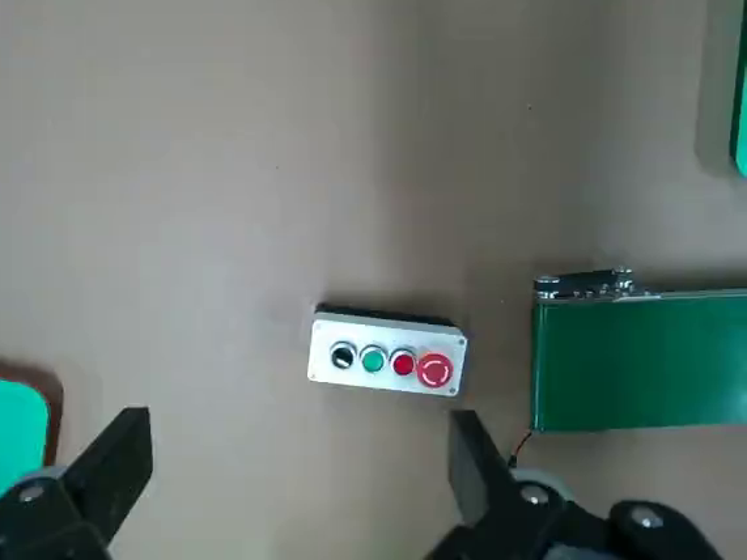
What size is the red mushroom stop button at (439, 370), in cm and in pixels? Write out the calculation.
True size ≈ 3.8 cm
Edge pixels: (417, 370), (453, 370)
Size in pixels = 453 − 417 = 36 px
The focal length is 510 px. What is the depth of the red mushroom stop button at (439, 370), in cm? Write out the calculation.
Distance = focal length × true size / size in pixels = 510 × 3.8 / 36 = 53.8 cm
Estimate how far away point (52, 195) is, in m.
0.595
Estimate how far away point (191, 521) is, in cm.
66.3
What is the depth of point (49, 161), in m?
0.589
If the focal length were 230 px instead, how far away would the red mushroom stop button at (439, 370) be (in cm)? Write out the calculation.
Distance = focal length × true size / size in pixels = 230 × 3.8 / 36 = 24.3 cm
